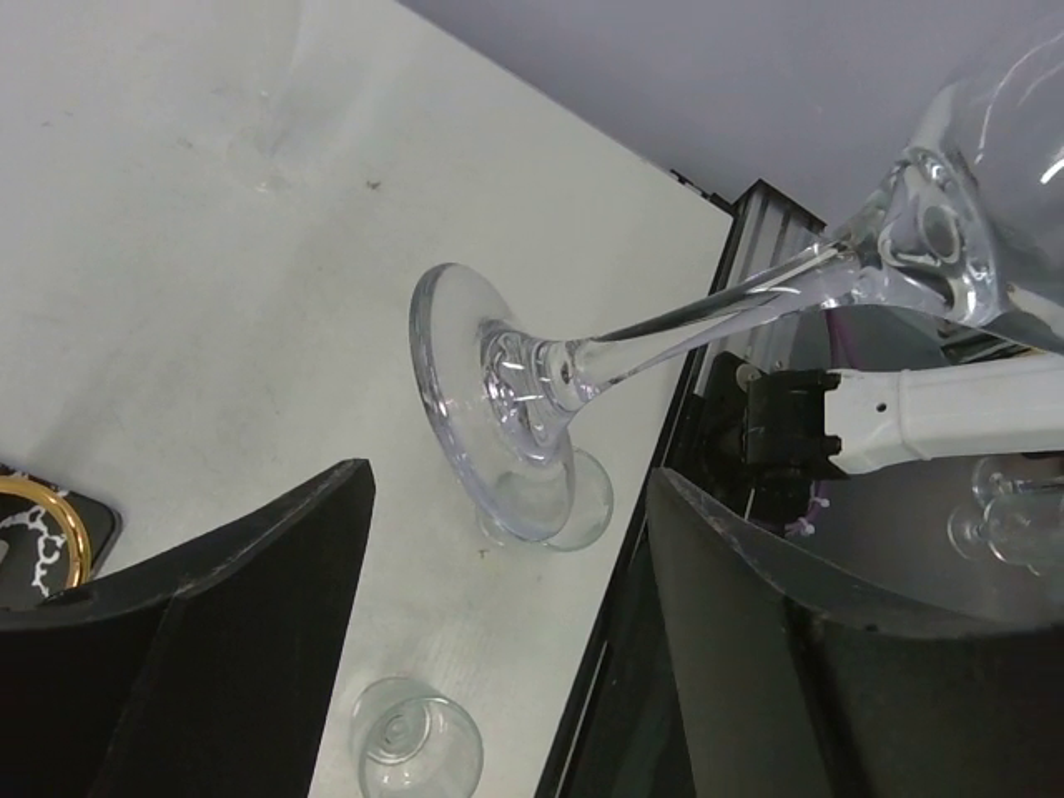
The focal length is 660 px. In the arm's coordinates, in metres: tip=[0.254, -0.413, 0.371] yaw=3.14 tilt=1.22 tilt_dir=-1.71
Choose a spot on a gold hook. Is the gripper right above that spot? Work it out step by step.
Gold hook: pixel (78, 549)
Where the gripper would land: (354, 567)
Gap right in the image ≈ -0.167 m
Gap up in the image ≈ 0.004 m
Image right, in the arm's axes = (cos(yaw), sin(yaw)) = (cos(3.14), sin(3.14)) = (-1.000, 0.002)
Image up, in the arm's axes = (-sin(yaw), cos(yaw)) = (-0.002, -1.000)
Move = gap right × image right + gap up × image up = -0.167 × (-1.000, 0.002) + 0.004 × (-0.002, -1.000) = (0.167, -0.004) m
New position = tip + move = (0.254, -0.413) + (0.167, -0.004) = (0.421, -0.417) m
Length of the move = √(0.167² + (-0.004)²) = 0.167 m
Lined up (within 0.02 m)? 0.167 ≥ 0.02, so no
